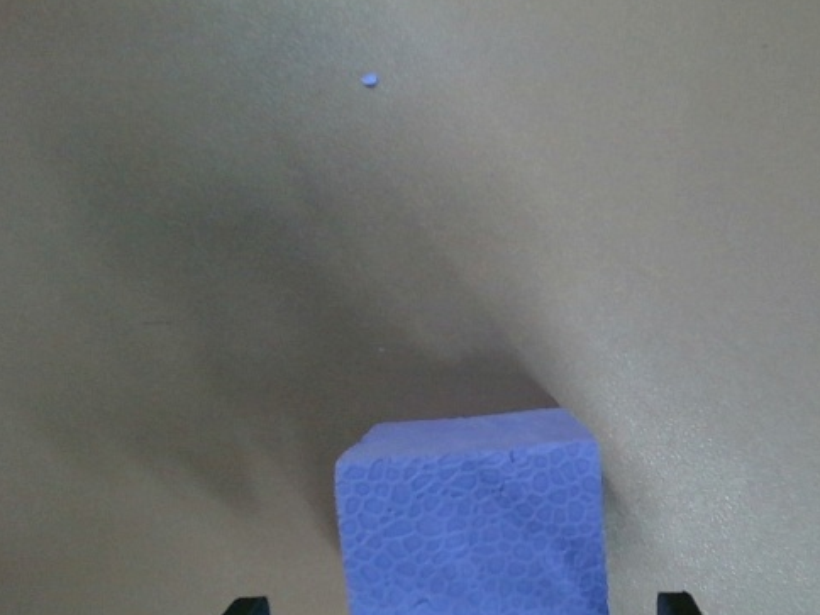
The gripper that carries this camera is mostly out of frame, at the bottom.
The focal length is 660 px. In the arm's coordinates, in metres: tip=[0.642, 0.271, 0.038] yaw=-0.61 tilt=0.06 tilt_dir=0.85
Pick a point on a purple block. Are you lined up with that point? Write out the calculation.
Purple block: at (473, 514)
Spot straight below the gripper: (465, 602)
Offset right in the picture ≈ 0.003 m
Offset up in the picture ≈ 0.028 m
Picture right, in the arm's axes = (cos(yaw), sin(yaw)) = (cos(-0.61), sin(-0.61)) = (0.820, -0.573)
Picture up, in the arm's axes = (-sin(yaw), cos(yaw)) = (0.573, 0.820)
Move = offset right · picture right + offset up · picture up = 0.003 · (0.820, -0.573) + 0.028 · (0.573, 0.820) = (0.019, 0.021) m
New position = tip + move = (0.642, 0.271) + (0.019, 0.021) = (0.661, 0.292) m
Length of the move = √(0.019² + 0.021²) = 0.028 m
Lined up (within 0.02 m)? 0.028 ≥ 0.02, so no
